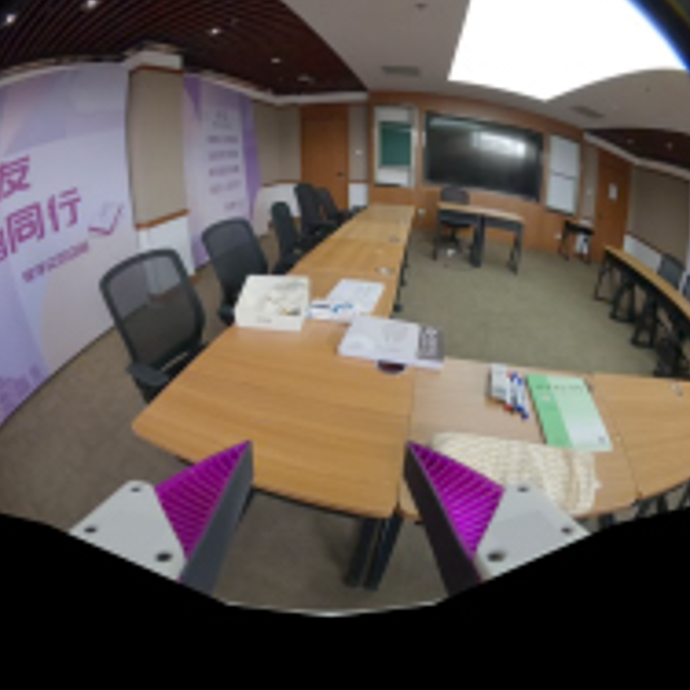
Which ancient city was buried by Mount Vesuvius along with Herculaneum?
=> Pompeii
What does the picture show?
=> It shows a meeting room with wooden tables, black mesh chairs, purple and white wall banners and a large dark screen, seen from behind a two-fingered gripper.
distance the surface at (412,247) and the table @ (306,387)
Answer in centimeters. A rough figure will do. Leave out the unit.
=> 431
the surface at (97,500) vs the surface at (365,137), which is further away
=> surface at (365,137)
i need the depth for the surface at (581,339)
Answer in centimeters. A rough figure will do. Leave out the unit.
=> 242
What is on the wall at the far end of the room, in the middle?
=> It is a large black display screen.
what is distance of the table @ (306,387) to the camera
Answer in centimeters. A rough figure will do. Leave out the unit.
=> 77
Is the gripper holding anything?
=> No, the gripper is open and empty.
